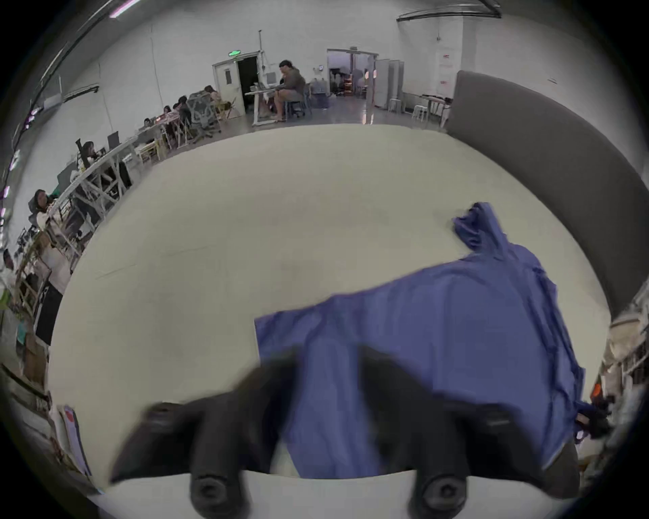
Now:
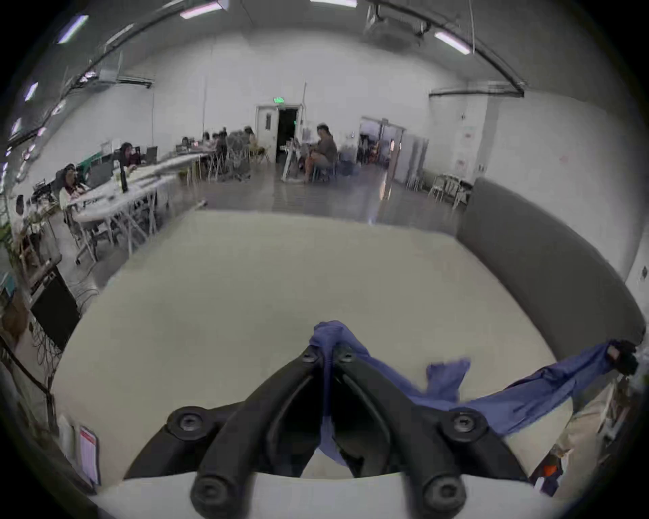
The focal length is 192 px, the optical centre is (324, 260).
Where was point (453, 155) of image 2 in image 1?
[433, 76]
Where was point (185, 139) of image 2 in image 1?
[146, 120]
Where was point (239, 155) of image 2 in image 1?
[205, 114]
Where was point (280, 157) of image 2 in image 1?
[249, 108]
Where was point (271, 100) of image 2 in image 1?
[227, 56]
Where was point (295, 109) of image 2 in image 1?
[254, 57]
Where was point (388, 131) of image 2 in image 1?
[359, 60]
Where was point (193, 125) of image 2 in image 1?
[152, 107]
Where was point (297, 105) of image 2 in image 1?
[255, 53]
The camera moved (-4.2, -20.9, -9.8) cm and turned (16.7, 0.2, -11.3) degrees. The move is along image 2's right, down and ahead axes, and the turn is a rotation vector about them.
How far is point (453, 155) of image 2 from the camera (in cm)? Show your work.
In image 1: (433, 76)
Lens distortion: too large to triangulate
Depth by eye ≈ 606.5 cm
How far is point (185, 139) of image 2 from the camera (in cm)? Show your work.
In image 1: (146, 120)
Lens distortion: too large to triangulate
Depth by eye ≈ 410.0 cm
